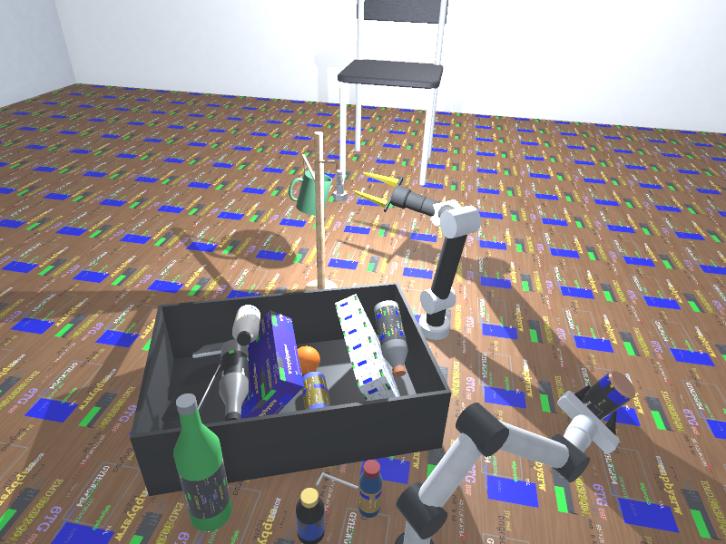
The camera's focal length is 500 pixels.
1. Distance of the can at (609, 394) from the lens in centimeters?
103 centimetres
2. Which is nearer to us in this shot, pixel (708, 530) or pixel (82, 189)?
pixel (708, 530)
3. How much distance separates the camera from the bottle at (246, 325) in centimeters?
111 centimetres
